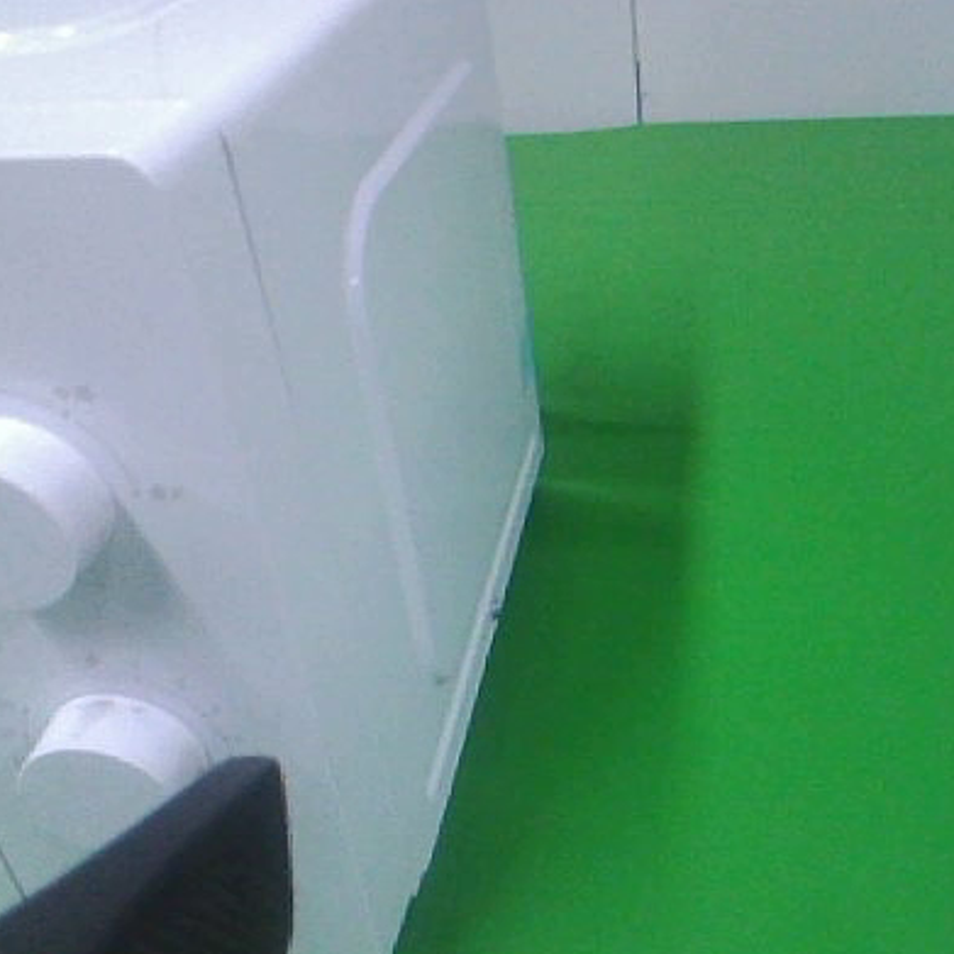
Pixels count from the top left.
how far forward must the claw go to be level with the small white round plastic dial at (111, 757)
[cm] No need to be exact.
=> 13 cm
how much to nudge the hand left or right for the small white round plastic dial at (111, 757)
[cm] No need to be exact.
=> 11 cm left
